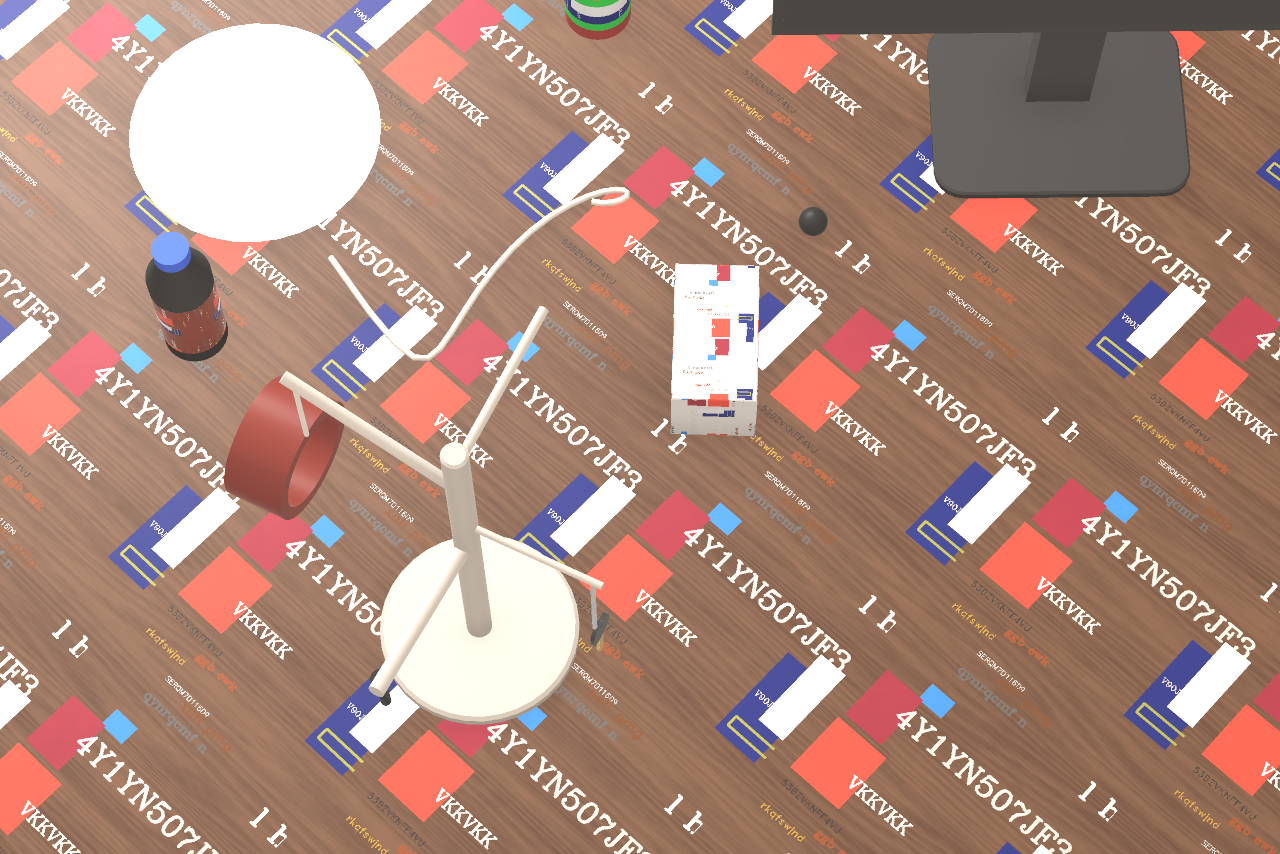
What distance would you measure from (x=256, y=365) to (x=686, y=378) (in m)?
0.37

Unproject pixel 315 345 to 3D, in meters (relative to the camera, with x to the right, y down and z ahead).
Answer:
(-0.272, -0.068, 2.496)

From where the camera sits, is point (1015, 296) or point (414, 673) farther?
point (1015, 296)

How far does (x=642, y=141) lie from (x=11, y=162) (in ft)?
1.79

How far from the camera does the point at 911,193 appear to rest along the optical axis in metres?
2.56

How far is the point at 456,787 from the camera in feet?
7.66

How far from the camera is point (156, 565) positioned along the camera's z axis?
2.41m

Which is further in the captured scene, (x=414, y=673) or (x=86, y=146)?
(x=86, y=146)

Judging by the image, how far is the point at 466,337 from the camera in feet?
8.20

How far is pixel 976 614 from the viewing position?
94.25 inches

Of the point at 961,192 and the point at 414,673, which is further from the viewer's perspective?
the point at 961,192

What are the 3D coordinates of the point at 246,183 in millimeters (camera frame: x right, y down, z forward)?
(-338, -209, 2556)

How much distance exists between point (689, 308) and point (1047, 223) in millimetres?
336

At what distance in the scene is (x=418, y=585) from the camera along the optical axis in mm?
2391

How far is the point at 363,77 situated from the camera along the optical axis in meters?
2.59

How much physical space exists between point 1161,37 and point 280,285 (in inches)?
31.39

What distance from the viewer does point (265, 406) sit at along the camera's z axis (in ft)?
7.18

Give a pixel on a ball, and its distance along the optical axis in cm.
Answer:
(813, 221), 251.7 cm
